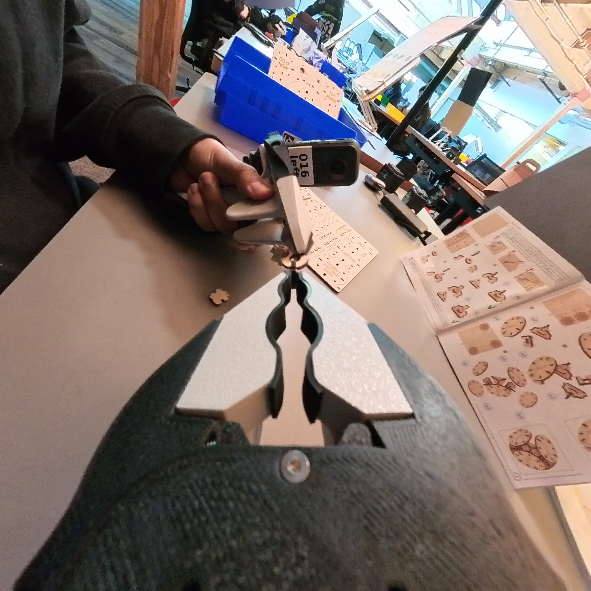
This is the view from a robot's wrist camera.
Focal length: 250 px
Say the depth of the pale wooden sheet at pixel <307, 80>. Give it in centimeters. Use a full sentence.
Looking through the camera, the pale wooden sheet at pixel <307, 80> is about 56.9 centimeters away.
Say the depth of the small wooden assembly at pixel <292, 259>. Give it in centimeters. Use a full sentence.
Looking through the camera, the small wooden assembly at pixel <292, 259> is about 16.0 centimeters away.
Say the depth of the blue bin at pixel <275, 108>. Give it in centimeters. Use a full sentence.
Looking through the camera, the blue bin at pixel <275, 108> is about 44.3 centimeters away.
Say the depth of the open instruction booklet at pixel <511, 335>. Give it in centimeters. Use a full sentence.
Looking through the camera, the open instruction booklet at pixel <511, 335> is about 30.8 centimeters away.
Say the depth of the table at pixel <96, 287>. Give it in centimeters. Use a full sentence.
Looking through the camera, the table at pixel <96, 287> is about 17.7 centimeters away.
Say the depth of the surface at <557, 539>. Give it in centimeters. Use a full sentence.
Looking through the camera, the surface at <557, 539> is about 24.0 centimeters away.
